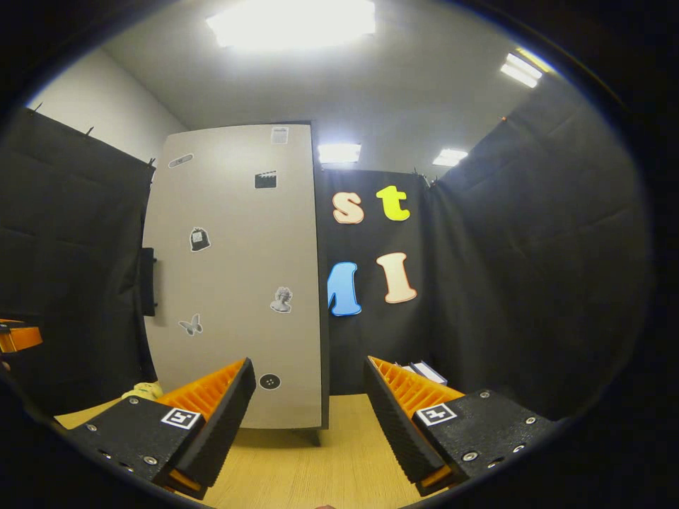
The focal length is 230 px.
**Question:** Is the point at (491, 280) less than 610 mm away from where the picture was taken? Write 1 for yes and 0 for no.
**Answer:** 0

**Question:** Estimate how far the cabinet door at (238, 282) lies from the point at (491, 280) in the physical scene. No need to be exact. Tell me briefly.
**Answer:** ~915 mm

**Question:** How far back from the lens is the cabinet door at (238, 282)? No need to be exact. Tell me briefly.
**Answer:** Approximately 358 mm.

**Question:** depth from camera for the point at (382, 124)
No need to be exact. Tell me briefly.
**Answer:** Depth: 2121 mm.

